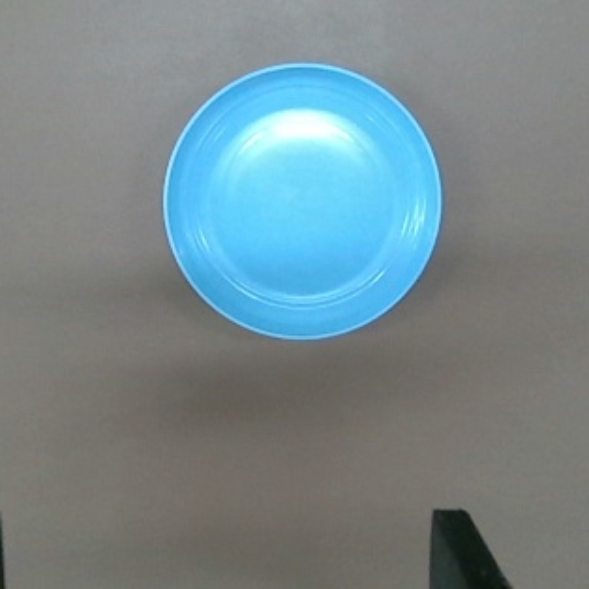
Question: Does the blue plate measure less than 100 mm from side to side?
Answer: No

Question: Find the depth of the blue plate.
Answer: The range from the camera to the blue plate is 534 mm.

